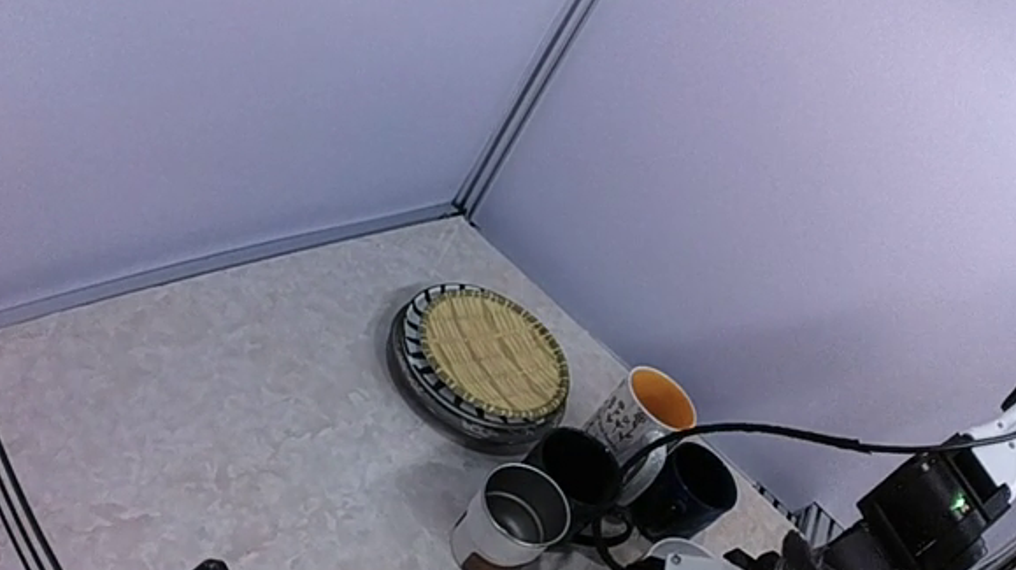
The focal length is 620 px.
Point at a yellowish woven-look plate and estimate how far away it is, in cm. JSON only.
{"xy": [486, 348], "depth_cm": 68.5}
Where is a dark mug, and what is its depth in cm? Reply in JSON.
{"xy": [706, 488], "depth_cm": 62.6}
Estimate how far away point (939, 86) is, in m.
0.60
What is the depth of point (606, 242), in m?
0.92
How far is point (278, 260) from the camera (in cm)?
67.5
